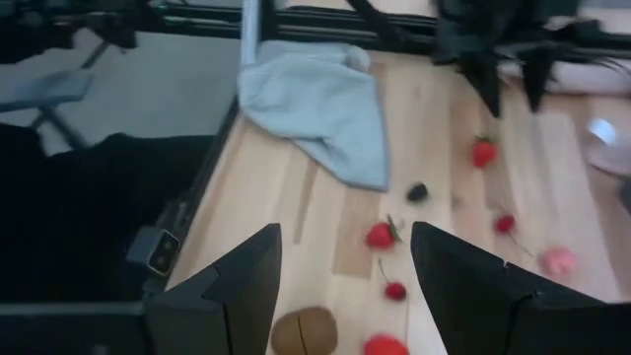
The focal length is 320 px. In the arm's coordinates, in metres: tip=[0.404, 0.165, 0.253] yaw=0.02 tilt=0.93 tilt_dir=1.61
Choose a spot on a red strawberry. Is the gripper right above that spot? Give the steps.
Red strawberry: at (485, 151)
Where the gripper would land: (334, 330)
Offset right in the picture ≈ 0.206 m
Offset up in the picture ≈ 0.216 m
Picture right, in the arm's axes = (cos(yaw), sin(yaw)) = (cos(0.02), sin(0.02)) = (1.000, 0.020)
Picture up, in the arm's axes = (-sin(yaw), cos(yaw)) = (-0.020, 1.000)
Move = offset right · picture right + offset up · picture up = 0.206 · (1.000, 0.020) + 0.216 · (-0.020, 1.000) = (0.202, 0.220) m
Target = tip + move = (0.404, 0.165) + (0.202, 0.220) = (0.606, 0.385) m
Length of the move = √(0.202² + 0.220²) = 0.299 m
Lined up (within 0.02 m)? 0.299 ≥ 0.02, so no
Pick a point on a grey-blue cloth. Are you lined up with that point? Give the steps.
Grey-blue cloth: at (308, 87)
Where the gripper would land: (334, 330)
Offset right in the picture ≈ -0.029 m
Offset up in the picture ≈ 0.347 m
Picture right, in the arm's axes = (cos(yaw), sin(yaw)) = (cos(0.02), sin(0.02)) = (1.000, 0.020)
Picture up, in the arm's axes = (-sin(yaw), cos(yaw)) = (-0.020, 1.000)
Move = offset right · picture right + offset up · picture up = -0.029 · (1.000, 0.020) + 0.347 · (-0.020, 1.000) = (-0.036, 0.346) m
Target = tip + move = (0.404, 0.165) + (-0.036, 0.346) = (0.368, 0.511) m
Length of the move = √((-0.036)² + 0.346²) = 0.348 m
Lined up (within 0.02 m)? 0.348 ≥ 0.02, so no
